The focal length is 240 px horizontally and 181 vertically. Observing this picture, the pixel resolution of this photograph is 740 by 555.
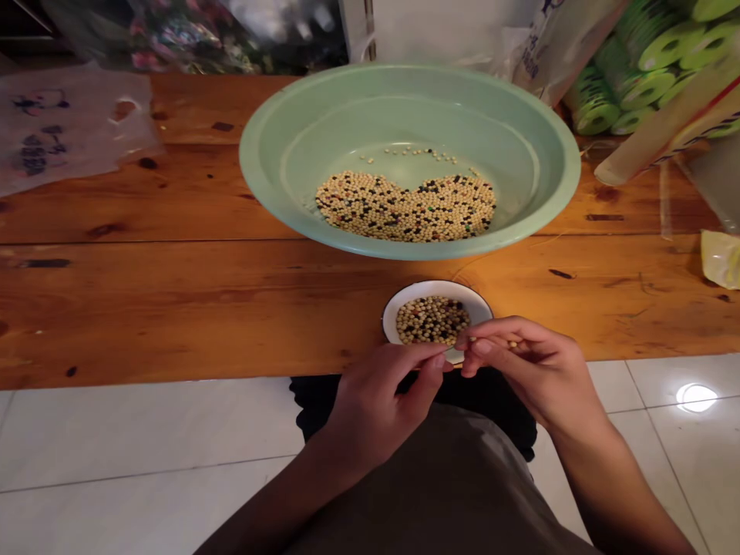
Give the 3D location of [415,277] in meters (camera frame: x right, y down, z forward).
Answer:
(0.059, 0.000, 0.306)

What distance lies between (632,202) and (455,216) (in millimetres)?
290

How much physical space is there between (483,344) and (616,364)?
849mm

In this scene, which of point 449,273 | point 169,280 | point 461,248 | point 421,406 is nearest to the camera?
point 421,406

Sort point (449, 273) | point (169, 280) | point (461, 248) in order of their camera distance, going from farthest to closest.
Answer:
point (169, 280)
point (449, 273)
point (461, 248)

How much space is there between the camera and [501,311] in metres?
0.28

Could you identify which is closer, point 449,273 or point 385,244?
point 385,244

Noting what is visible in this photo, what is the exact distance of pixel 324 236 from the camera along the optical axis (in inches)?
8.69

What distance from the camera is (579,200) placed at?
0.32 meters

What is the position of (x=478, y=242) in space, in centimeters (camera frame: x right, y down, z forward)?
(9.4, -4.1, 20.0)

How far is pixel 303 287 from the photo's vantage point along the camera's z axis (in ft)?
1.05

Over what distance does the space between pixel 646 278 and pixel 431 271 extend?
0.959 feet

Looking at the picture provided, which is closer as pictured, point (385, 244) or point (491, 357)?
point (491, 357)

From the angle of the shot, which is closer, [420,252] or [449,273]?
[420,252]

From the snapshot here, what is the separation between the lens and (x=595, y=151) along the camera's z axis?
0.35 meters

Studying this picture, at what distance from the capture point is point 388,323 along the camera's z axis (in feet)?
0.83

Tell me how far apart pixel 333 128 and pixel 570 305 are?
44.5 cm

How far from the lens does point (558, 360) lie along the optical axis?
150 mm

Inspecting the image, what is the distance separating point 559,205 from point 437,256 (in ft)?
0.45

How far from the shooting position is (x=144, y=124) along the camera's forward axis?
429 millimetres

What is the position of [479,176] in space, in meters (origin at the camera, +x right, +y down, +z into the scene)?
(0.164, -0.202, 0.346)

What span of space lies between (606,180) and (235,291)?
57.0 cm

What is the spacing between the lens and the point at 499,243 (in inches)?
7.81
